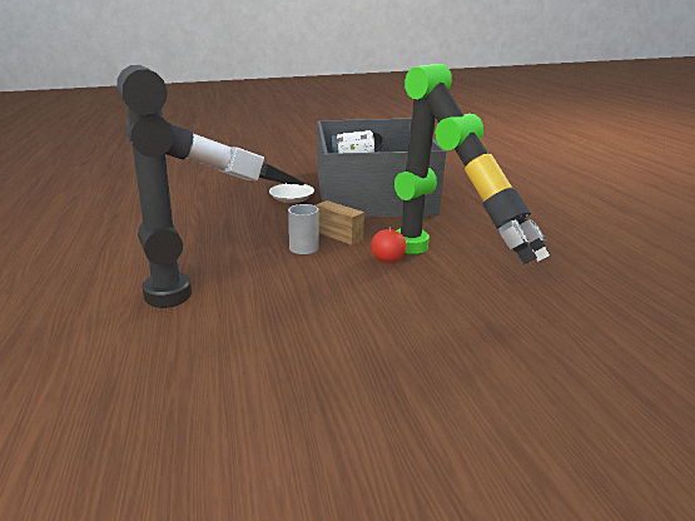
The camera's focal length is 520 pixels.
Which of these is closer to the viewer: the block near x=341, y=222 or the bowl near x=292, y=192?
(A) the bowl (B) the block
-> (B)
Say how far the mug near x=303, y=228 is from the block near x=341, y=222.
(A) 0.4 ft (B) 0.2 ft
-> (A)
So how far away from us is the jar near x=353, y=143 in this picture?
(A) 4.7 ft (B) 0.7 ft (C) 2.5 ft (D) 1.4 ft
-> (A)
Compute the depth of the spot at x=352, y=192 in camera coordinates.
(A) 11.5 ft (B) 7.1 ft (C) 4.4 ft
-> (C)
